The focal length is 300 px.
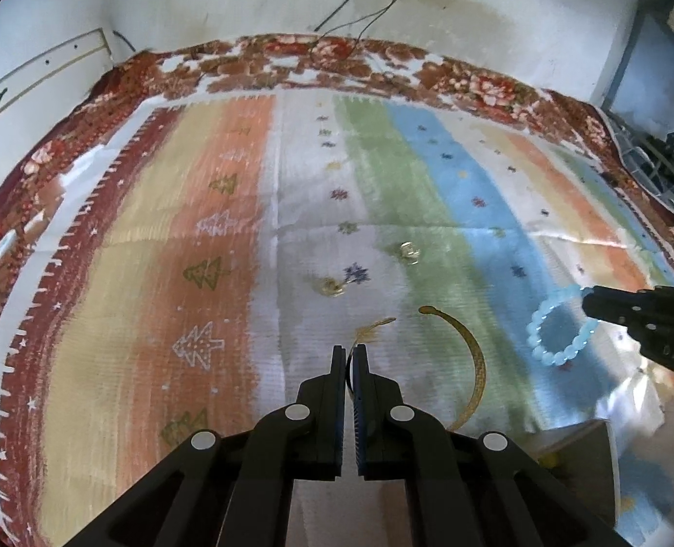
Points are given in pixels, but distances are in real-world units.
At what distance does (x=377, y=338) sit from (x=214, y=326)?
5.04 inches

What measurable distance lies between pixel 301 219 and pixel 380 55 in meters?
0.81

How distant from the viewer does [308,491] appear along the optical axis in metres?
0.15

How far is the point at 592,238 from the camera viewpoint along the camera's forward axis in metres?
0.38

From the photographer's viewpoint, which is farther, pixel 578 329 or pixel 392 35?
pixel 392 35

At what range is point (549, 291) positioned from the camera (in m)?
0.28

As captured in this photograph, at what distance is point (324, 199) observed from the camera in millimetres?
329

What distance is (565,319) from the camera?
0.845ft

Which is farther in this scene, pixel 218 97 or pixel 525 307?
pixel 218 97

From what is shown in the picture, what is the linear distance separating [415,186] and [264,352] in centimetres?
28.0

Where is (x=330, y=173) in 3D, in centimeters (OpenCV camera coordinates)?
(-0.9, -12.7, 36.4)

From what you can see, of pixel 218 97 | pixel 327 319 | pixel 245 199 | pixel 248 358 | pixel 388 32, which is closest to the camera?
pixel 248 358

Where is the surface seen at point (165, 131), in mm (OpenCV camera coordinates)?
(-306, -254, 423)

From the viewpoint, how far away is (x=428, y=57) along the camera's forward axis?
30.15 inches

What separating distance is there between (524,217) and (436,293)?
0.759 feet

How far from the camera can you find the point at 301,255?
0.27 meters

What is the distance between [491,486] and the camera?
0.04 m
